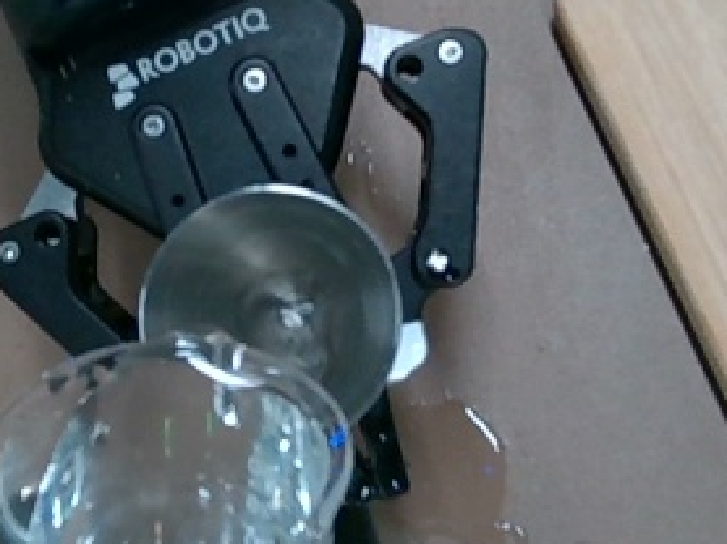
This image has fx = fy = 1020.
Would you say the spot at pixel <249, 79> lies more than 40 centimeters from where the camera is? (Y/N) -> N
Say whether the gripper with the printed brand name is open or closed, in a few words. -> Partly open, around a cup.
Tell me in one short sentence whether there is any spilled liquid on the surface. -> Yes, there is a puddle of clear liquid on the surface.
Along the viewing direction, how far away is the metal cup near <283, 304>? -> 16.7 centimeters
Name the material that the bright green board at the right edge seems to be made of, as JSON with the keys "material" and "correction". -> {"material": "wood", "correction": "The board at the right edge is light tan, not bright green."}
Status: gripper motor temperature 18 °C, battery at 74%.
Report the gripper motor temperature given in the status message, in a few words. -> 18 °C
